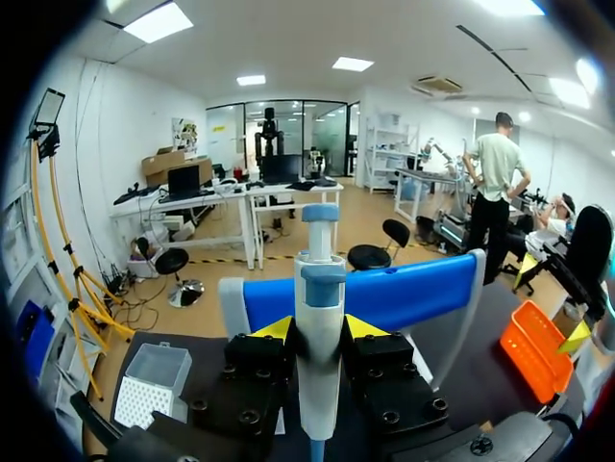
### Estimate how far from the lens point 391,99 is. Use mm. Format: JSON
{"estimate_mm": 3660}

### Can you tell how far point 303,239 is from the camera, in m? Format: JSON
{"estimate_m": 2.436}

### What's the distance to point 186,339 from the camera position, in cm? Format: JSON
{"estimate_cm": 35.7}

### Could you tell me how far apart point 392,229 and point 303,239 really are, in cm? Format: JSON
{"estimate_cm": 124.0}

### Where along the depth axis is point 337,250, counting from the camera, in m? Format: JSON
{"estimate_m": 2.196}

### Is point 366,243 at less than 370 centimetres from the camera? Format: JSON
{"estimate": true}

